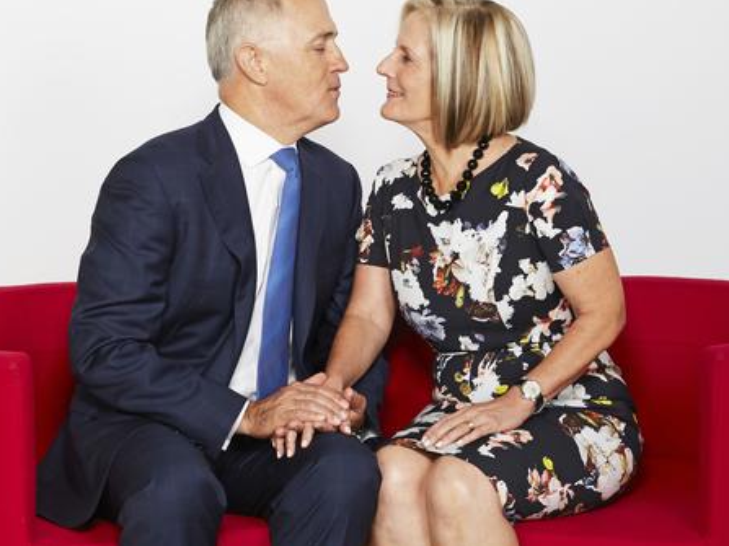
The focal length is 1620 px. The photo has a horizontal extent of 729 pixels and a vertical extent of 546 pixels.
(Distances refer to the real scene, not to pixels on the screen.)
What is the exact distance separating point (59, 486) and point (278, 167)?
0.81 m

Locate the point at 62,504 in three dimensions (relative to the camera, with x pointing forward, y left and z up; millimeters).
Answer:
(3193, 595, -457)

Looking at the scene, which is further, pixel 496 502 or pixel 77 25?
pixel 77 25

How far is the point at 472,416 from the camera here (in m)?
3.21

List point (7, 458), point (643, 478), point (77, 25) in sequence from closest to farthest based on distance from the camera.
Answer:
1. point (7, 458)
2. point (643, 478)
3. point (77, 25)

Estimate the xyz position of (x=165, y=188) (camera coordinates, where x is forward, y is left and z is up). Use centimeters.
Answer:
(326, 40, 17)

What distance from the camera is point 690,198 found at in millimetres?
4490

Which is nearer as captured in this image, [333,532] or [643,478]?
[333,532]

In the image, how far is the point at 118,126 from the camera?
14.3ft

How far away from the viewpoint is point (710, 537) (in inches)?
122

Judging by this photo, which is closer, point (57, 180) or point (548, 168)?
point (548, 168)

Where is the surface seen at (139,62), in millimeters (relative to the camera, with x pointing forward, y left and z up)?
(4330, 603, 563)

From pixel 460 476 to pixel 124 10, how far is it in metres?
1.86

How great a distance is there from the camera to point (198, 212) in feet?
10.8

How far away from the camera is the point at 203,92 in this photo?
14.3 ft

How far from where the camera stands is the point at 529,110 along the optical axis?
3368 mm

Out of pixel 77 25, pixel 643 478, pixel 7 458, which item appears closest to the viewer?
pixel 7 458

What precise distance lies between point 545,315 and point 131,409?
886 mm

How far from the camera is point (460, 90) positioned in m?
3.30

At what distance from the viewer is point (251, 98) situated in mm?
3425

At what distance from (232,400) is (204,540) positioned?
337 millimetres

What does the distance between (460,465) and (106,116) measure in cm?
175

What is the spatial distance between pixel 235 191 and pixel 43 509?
750mm
